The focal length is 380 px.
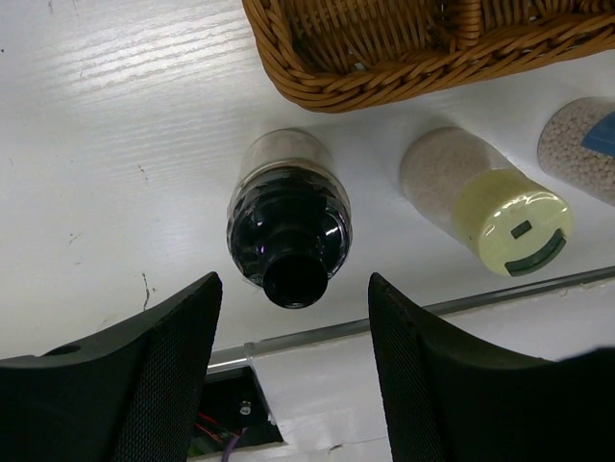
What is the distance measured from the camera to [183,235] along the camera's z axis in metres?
0.284

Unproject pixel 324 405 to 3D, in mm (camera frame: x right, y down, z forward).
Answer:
(17, 170, 374)

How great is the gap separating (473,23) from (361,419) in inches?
14.14

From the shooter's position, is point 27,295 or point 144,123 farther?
point 27,295

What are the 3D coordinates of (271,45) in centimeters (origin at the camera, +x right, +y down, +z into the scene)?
(-1.7, -8.8, 17.6)

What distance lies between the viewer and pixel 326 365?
34.8cm

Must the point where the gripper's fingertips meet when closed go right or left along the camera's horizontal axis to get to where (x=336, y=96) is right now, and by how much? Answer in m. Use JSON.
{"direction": "right", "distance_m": 0.021}

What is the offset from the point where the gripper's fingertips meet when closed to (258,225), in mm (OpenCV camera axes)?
(-14, -20, 8)

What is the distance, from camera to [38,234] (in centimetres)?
27.5

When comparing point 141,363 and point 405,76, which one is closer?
point 141,363

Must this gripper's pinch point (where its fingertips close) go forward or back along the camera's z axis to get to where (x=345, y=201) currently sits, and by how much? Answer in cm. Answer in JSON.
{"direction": "forward", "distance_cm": 3.1}

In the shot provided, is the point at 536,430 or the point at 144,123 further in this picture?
the point at 144,123

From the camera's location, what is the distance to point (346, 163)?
10.53 inches

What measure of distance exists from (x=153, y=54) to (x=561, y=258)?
349 mm

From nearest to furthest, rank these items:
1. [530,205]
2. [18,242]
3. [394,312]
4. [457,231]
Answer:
[394,312]
[530,205]
[457,231]
[18,242]

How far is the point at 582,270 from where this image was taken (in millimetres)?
326

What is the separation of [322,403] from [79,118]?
0.319 metres

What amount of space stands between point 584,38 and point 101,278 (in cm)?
34.8

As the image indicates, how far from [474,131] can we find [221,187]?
0.183 m

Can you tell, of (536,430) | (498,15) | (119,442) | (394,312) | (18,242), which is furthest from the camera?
(18,242)

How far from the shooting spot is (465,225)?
0.631 feet

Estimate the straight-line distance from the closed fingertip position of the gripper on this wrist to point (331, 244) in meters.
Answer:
0.022

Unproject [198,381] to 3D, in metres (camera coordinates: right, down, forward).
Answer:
(-0.034, 0.046, 0.118)

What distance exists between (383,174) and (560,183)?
0.140m

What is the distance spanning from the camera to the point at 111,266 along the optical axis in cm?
29.1

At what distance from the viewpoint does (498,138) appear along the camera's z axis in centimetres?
26.8

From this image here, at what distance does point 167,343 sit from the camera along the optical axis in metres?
0.091
